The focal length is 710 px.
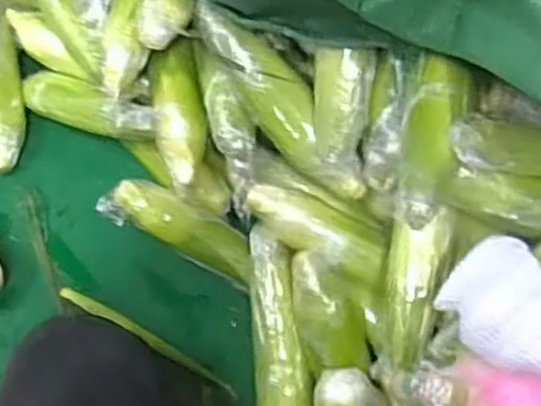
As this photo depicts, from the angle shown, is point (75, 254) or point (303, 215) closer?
point (303, 215)

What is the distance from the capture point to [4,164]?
2.504 feet

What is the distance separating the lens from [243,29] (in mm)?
652

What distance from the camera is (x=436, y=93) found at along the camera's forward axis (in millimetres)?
548

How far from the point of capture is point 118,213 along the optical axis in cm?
73.2

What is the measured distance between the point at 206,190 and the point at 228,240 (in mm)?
58

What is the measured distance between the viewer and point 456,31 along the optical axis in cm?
51.6

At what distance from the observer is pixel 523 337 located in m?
0.549

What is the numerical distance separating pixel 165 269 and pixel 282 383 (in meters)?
0.178

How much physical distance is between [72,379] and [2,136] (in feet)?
1.059

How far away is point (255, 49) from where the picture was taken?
651 mm

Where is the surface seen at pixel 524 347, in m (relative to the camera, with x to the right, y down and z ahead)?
(0.181, 0.104, 0.549)

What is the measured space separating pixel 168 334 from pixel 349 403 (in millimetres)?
211

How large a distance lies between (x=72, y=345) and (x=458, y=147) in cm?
34.4

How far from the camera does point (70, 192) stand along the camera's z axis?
781 millimetres

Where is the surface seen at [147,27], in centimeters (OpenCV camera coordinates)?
(-11.2, -16.0, 63.5)

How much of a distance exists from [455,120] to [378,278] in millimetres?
205

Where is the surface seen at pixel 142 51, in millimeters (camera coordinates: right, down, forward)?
(-125, -148, 679)

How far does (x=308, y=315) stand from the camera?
649 millimetres
